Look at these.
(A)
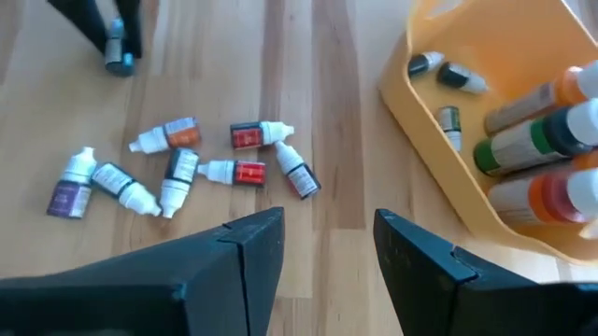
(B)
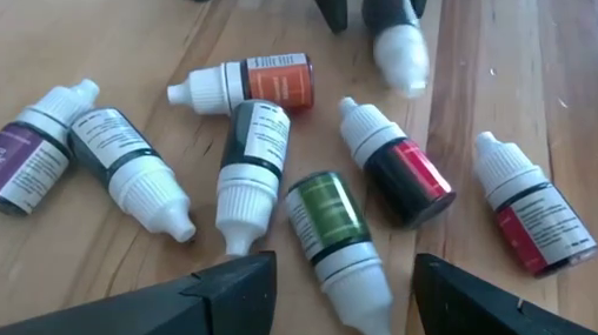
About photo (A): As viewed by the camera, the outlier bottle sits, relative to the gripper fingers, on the left.
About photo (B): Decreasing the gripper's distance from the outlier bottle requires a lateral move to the right.
